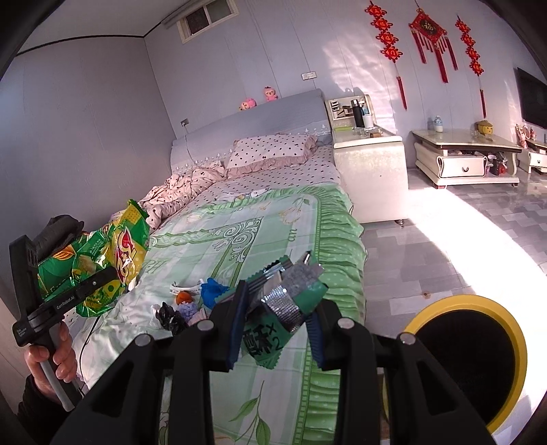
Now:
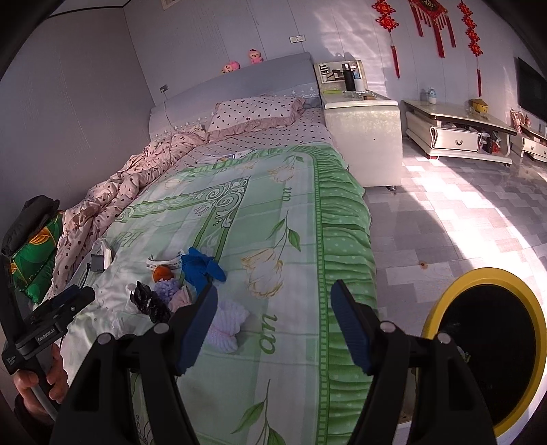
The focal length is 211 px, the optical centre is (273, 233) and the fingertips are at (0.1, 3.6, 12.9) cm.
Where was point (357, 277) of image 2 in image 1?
[343, 306]
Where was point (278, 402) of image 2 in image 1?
[268, 399]
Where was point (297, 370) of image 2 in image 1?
[285, 374]
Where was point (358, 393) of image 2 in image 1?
[334, 397]
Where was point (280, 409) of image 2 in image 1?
[269, 404]
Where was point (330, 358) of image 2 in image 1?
[313, 367]
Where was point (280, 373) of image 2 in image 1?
[272, 376]
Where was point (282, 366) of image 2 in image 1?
[274, 371]
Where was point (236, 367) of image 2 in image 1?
[239, 370]
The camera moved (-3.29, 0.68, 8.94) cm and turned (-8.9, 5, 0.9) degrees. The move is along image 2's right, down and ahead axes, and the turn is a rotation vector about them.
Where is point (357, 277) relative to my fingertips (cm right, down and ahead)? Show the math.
In image 1: (343, 306)
Lens distortion: small
Without the rotation = (343, 306) rotated by (8.9, -5, -0.9) degrees = (322, 269)
Disparity in x = 322 − 357 = -35 px
Pixels from centre = 322 − 273 = 49 px
Depth = (focal length × move right − pixels from centre × move ahead) / disparity = (211 × (-3.29) − 49 × 8.94) / (-35) = (-694.19 − 438.06) / (-35) = -1132.25 / (-35) = 32.4 cm
Right of the camera ≈ 13.9 cm
Down from the camera ≈ 7.3 cm
From the fingertips = (right, down, depth) − fingertips = (13.9, 7.3, 32.4) − (0.1, 3.6, 12.9) = (13.8, 3.7, 19.5) cm
Between the fingers? no
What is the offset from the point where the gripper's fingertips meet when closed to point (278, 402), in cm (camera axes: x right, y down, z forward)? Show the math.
In image 1: (268, 399)
Lens distortion: too large to triangulate
Depth by eye ≈ 19.4 cm
Right of the camera ≈ 0.6 cm
Down from the camera ≈ 20.5 cm
From the fingertips = (right, down, depth) − fingertips = (0.6, 20.5, 19.4) − (0.1, 3.6, 12.9) = (0.5, 16.9, 6.5) cm
Between the fingers? no
